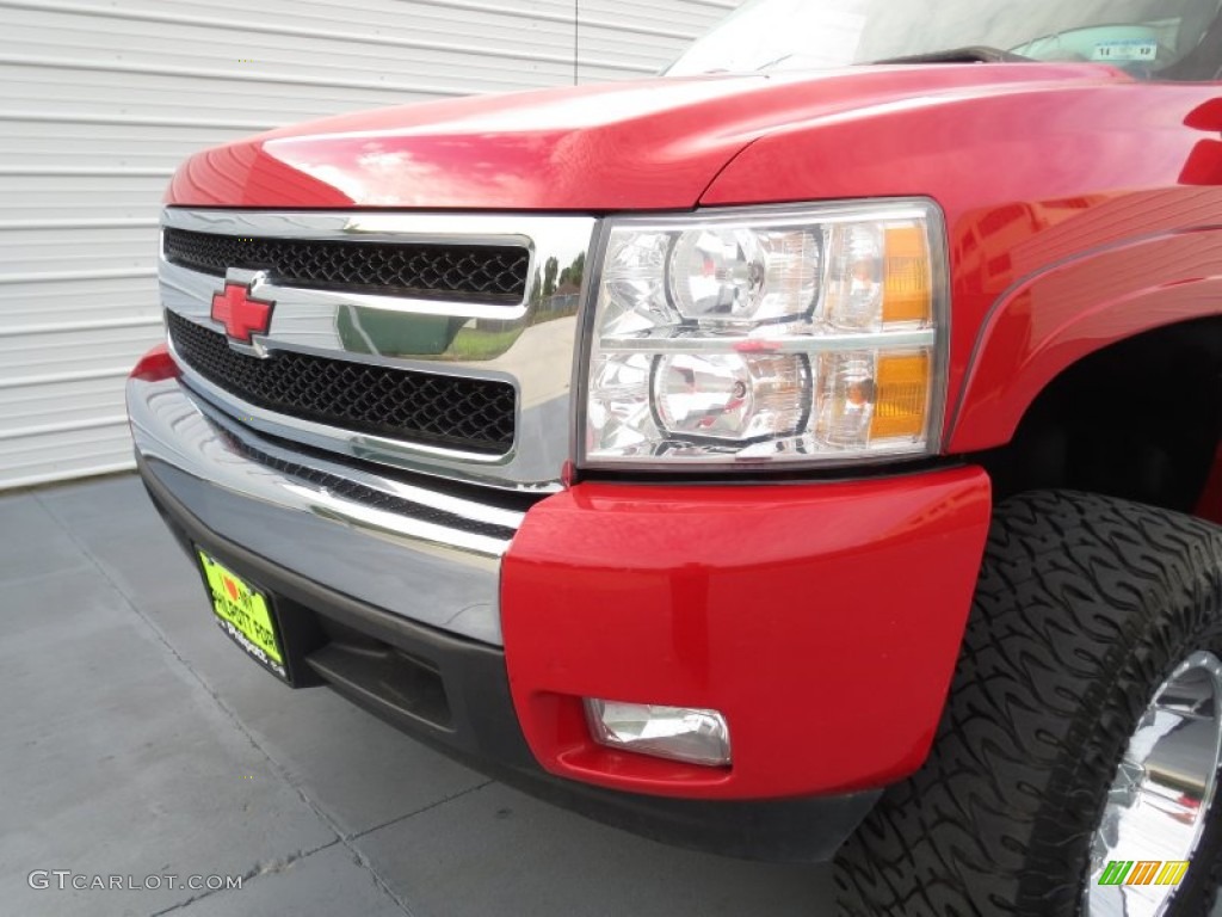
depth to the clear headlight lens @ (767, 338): 5.8 ft
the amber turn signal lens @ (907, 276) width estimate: 0.2 ft
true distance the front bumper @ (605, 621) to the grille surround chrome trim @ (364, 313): 2.1 ft
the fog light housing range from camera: 6.1 ft
